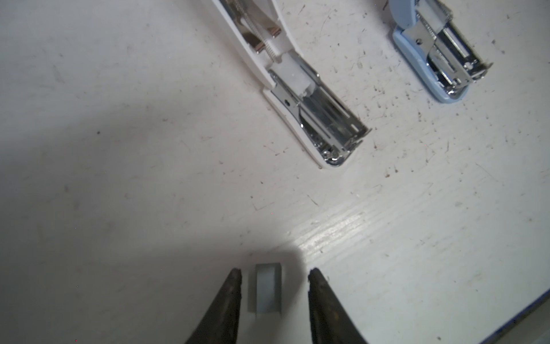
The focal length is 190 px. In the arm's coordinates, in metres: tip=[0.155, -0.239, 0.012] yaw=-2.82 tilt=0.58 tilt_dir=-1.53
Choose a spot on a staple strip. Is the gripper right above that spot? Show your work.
Staple strip: at (268, 289)
Spot straight below the gripper: (271, 276)
Error right in the picture ≈ -0.002 m
Error up in the picture ≈ -0.005 m
Picture right, in the arm's axes = (cos(yaw), sin(yaw)) = (cos(-2.82), sin(-2.82)) = (-0.949, -0.316)
Picture up, in the arm's axes = (-sin(yaw), cos(yaw)) = (0.316, -0.949)
Move = error right · picture right + error up · picture up = -0.002 · (-0.949, -0.316) + (-0.005) · (0.316, -0.949) = (0.000, 0.005) m
Target = tip + move = (0.155, -0.239) + (0.000, 0.005) = (0.155, -0.234) m
Length of the move = √(0.000² + 0.005²) = 0.005 m
Lined up (within 0.02 m)? 0.005 < 0.02, so yes
